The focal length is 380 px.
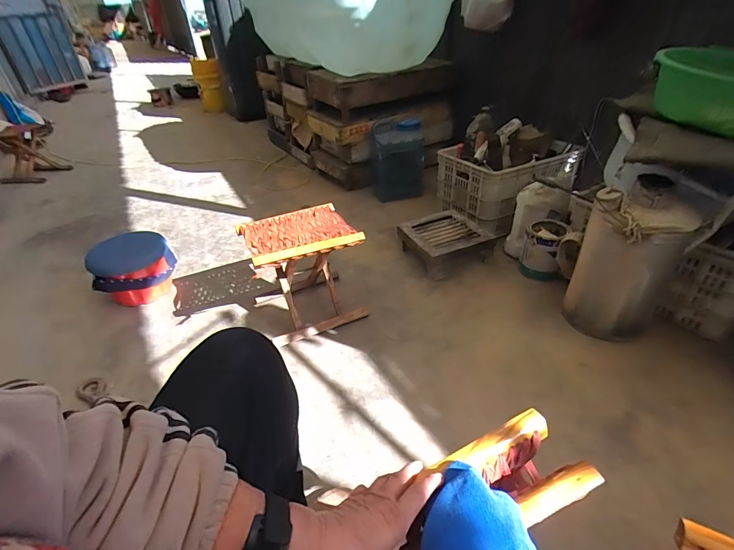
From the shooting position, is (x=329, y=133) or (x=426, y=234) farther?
(x=329, y=133)

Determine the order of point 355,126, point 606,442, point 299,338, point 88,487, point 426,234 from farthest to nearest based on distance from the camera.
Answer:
point 355,126
point 426,234
point 299,338
point 606,442
point 88,487

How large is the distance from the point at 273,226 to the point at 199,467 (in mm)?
864

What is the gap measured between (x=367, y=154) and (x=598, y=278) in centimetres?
120.7

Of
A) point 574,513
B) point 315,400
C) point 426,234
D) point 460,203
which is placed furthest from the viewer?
point 460,203

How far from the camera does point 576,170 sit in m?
1.505

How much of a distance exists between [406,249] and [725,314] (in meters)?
0.936

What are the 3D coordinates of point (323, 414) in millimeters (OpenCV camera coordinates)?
(-108, 347, 945)

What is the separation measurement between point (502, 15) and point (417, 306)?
4.258ft

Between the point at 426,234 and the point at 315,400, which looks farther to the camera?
the point at 426,234

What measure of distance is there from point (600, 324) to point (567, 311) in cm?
11.4

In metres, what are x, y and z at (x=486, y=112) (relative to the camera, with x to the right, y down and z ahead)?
(0.514, -0.700, 1.638)

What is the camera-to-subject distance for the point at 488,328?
1116mm

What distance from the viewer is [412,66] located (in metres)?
1.870

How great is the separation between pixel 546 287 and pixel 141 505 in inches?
49.12

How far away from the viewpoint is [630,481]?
75.0 cm

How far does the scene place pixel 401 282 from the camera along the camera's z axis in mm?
1361

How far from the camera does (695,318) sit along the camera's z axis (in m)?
1.048

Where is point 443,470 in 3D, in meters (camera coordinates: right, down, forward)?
(0.087, 0.223, 0.434)

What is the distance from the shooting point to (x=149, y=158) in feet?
8.099

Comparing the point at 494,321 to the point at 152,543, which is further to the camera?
the point at 494,321

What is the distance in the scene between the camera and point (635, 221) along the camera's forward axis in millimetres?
863

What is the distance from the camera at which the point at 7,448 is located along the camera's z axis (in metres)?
0.202
